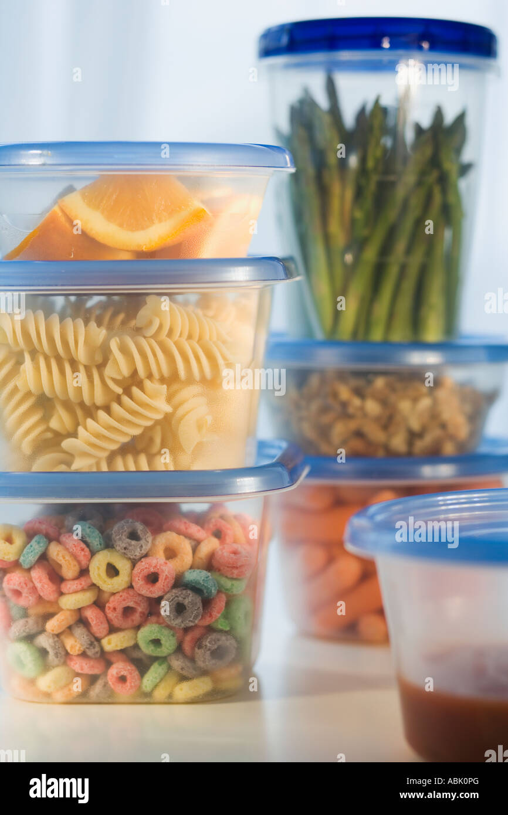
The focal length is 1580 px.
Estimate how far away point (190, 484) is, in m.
0.637
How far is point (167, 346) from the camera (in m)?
0.634
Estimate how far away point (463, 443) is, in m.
0.762
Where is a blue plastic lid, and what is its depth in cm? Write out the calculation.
Location: (379, 37)
Opposite edges: (260, 37), (495, 37)
Size in pixels = 495 - 260 = 235 px
Physical size ≈ 11.0 cm
Distance = focal length * physical size / size in pixels = 1580 * 11.0 / 235 = 74.0 cm
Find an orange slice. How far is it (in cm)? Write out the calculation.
Location: (135, 210)
Opposite edges: (60, 205), (207, 215)
Size in pixels = sqrt((207 - 60)^2 + (215 - 205)^2) = 147 px
Physical size ≈ 6.0 cm
Distance = focal length * physical size / size in pixels = 1580 * 6.0 / 147 = 64.5 cm
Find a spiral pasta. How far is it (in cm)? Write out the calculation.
Location: (117, 424)
Opposite edges: (73, 455), (166, 389)
Size in pixels = sqrt((166 - 73)^2 + (455 - 389)^2) = 114 px
Physical size ≈ 4.6 cm
Distance = focal length * physical size / size in pixels = 1580 * 4.6 / 114 = 63.8 cm
